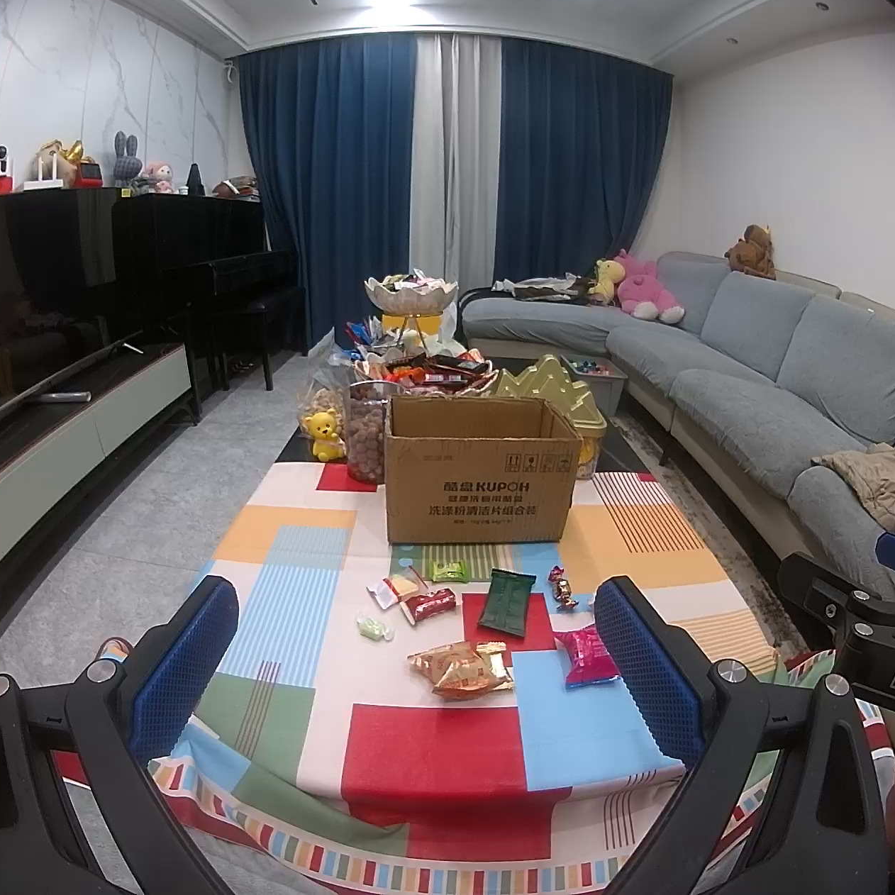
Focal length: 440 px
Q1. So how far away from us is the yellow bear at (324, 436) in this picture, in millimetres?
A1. 738mm

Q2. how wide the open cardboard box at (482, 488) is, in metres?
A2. 0.234m

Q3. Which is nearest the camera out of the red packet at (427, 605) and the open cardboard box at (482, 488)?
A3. The red packet

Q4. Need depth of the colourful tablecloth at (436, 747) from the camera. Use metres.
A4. 0.313m

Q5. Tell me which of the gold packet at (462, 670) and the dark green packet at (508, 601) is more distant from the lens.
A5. The dark green packet

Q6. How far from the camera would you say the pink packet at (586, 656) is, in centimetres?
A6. 36.5cm

